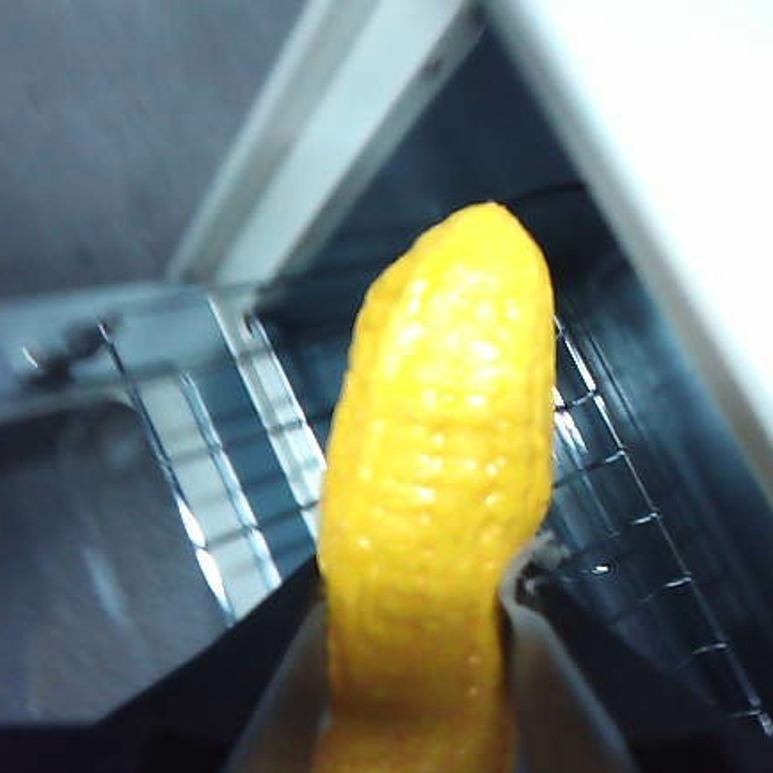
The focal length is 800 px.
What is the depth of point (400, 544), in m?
0.109
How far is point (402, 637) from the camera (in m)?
0.111
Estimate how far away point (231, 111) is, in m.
0.358
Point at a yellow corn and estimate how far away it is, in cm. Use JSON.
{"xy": [439, 457], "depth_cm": 10.8}
